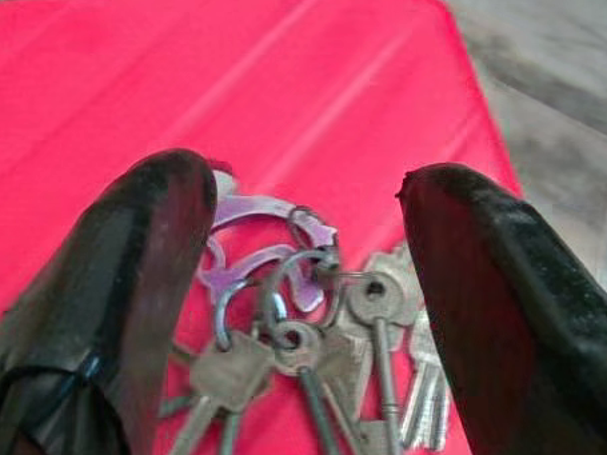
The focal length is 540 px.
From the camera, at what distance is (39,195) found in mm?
221

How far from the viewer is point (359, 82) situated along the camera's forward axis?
0.24 meters

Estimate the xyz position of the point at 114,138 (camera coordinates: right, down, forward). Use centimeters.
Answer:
(-8.4, -3.9, 23.2)

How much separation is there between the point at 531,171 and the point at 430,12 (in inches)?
20.88

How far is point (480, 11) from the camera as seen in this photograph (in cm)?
84.3

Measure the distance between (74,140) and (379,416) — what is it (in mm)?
171

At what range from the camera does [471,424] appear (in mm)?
77

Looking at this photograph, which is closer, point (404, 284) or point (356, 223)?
point (404, 284)

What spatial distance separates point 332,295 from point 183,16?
16.9cm

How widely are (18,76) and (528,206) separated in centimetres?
25.1

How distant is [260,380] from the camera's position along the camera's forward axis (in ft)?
0.52

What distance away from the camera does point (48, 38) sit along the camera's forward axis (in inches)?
10.09

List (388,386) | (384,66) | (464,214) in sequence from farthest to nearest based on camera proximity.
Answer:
(384,66) > (388,386) > (464,214)

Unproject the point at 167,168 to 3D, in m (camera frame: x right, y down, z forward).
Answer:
(-0.021, -0.009, 0.081)

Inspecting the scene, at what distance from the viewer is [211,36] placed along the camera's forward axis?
0.26 metres

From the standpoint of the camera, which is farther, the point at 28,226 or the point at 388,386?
the point at 28,226

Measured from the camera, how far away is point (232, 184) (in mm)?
210
